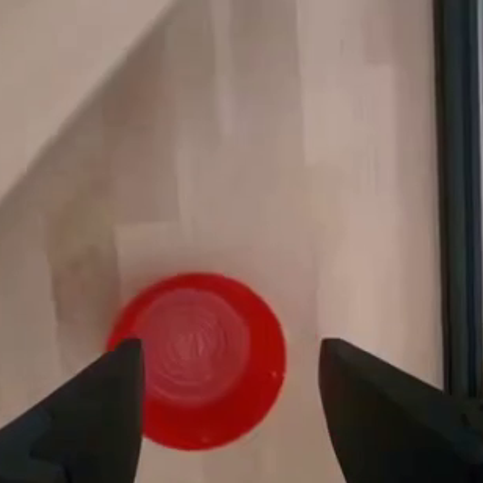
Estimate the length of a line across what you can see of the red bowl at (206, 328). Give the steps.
True size ≈ 12.5 cm
Edges: (169, 277), (237, 437)
Size in pixels = √((237 - 169)² + (437 - 277)²) = 174 px
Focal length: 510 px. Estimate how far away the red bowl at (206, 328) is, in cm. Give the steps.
Depth = focal length · true size / size in pixels = 510 · 12.5 / 174 = 36.6 cm
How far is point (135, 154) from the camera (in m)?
0.35
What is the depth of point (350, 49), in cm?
35.5
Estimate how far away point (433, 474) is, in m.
0.07
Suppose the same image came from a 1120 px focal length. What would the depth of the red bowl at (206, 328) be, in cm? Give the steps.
Depth = focal length · true size / size in pixels = 1120 · 12.5 / 174 = 80.5 cm
